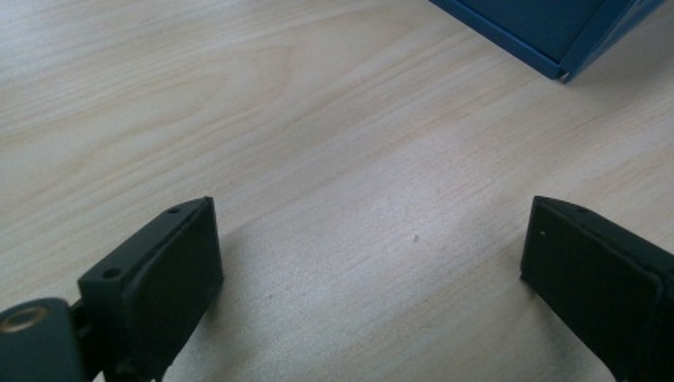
The point at [264, 266] and the table at [318, 144] differ in depth, and the closer of them is the point at [264, 266].
In this image, the depth of the point at [658, 180] is roughly 11.6 centimetres.
The distance between the lens and the point at [116, 183] is 11.7 centimetres.
